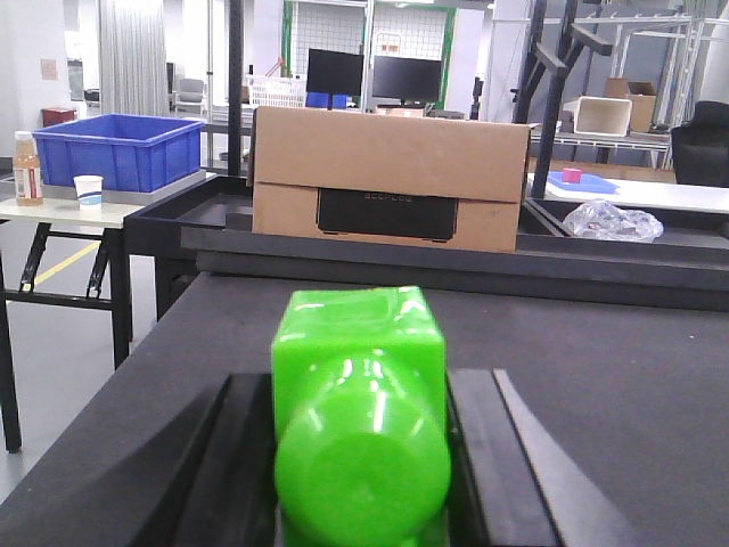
Operator: Does a 0.4 meters opening suffice to grasp the cardboard box at (337, 176) across its width? Answer yes or no.
Robot: yes
Operator: What is the distance between the camera and the blue bin at (140, 153)?
Robot: 1.49 meters
Operator: Tell me how long the cardboard box at (337, 176) is, end to end.
Robot: 0.45 meters
Operator: which one closer to camera, the paper cup at (89, 185) or the cardboard box at (337, 176)?
Robot: the cardboard box
